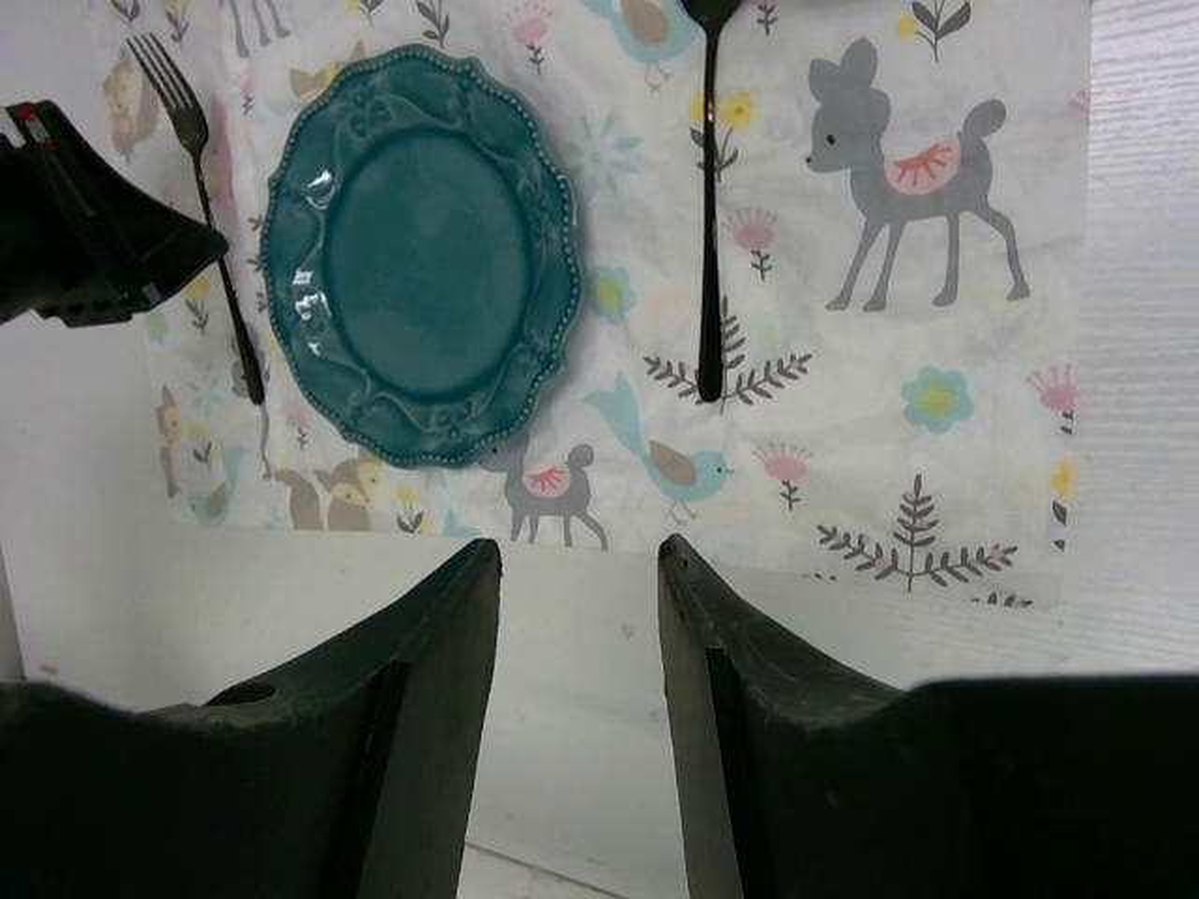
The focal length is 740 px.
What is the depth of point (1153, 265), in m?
0.251
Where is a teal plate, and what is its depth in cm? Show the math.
Location: (422, 233)
Edges: (421, 47), (421, 463)
Apparent size = 463 - 47 = 416 px
Real size ≈ 20.1 cm
Distance = focal length * real size / apparent size = 740 * 20.1 / 416 = 35.8 cm
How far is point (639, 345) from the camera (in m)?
0.342
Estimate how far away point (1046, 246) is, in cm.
26.4
